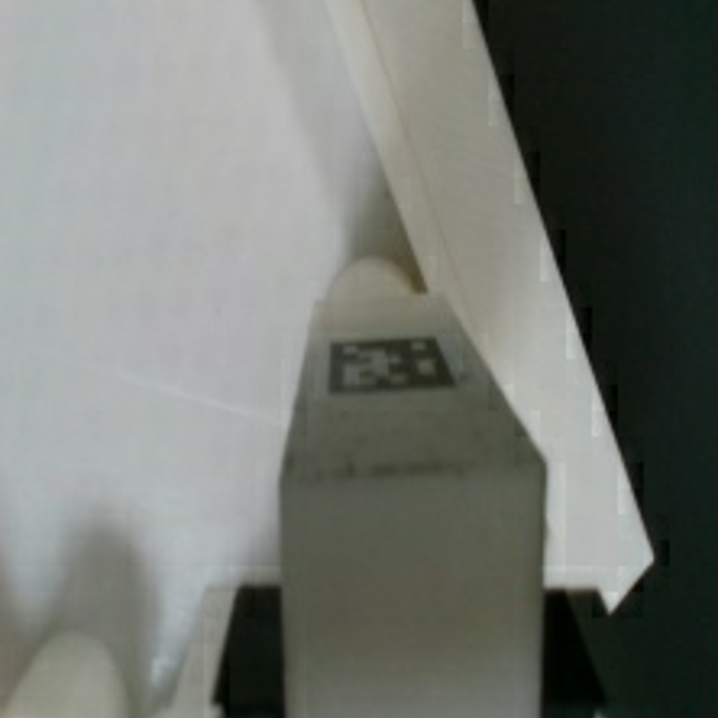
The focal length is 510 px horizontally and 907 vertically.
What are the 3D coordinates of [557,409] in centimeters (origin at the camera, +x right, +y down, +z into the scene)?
(5.0, 0.7, 12.9)

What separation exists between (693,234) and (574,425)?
5.8 centimetres

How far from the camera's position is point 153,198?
0.483 ft

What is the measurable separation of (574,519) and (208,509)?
106mm

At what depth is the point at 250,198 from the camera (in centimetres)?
14.8

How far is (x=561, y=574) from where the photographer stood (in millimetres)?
136

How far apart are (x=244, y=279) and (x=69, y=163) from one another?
2.03 inches

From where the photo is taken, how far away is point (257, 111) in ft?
0.47

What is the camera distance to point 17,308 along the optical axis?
15.1cm

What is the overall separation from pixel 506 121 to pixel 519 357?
32 mm

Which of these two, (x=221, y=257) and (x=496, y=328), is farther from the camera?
(x=221, y=257)

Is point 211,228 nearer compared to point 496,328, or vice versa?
point 496,328

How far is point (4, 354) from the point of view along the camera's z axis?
0.15 metres

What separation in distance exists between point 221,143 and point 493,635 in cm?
11.4

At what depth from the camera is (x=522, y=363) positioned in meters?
0.13

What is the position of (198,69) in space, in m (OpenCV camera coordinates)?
(-0.045, -0.045, 0.143)

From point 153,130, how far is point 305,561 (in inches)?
4.42

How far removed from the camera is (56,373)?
0.15m

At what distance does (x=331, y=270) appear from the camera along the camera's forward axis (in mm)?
150

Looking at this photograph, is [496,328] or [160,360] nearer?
[496,328]

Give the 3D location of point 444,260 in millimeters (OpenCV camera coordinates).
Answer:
(21, -14, 124)
